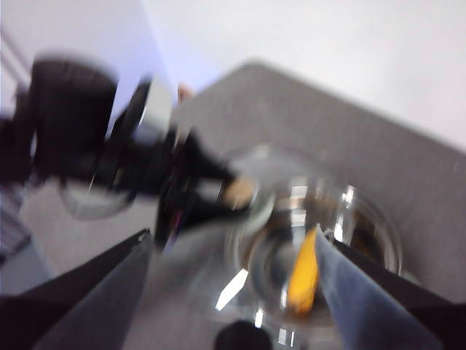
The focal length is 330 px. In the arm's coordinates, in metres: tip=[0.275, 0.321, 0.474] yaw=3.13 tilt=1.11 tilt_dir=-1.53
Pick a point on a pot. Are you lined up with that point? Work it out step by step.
Pot: pixel (364, 219)
Spot straight below the gripper: below the image
Gap right in the image ≈ 0.155 m
Gap up in the image ≈ 0.214 m
Image right, in the arm's axes = (cos(yaw), sin(yaw)) = (cos(3.13), sin(3.13)) = (-1.000, 0.012)
Image up, in the arm's axes = (-sin(yaw), cos(yaw)) = (-0.012, -1.000)
Move = gap right * image right + gap up * image up = 0.155 * (-1.000, 0.012) + 0.214 * (-0.012, -1.000) = (-0.158, -0.212) m
New position = tip + move = (0.275, 0.321) + (-0.158, -0.212) = (0.117, 0.109) m
Distance to move = sqrt((-0.158)^2 + (-0.212)^2) = 0.264 m
Lined up (within 0.02 m)? 0.264 >= 0.02, so no
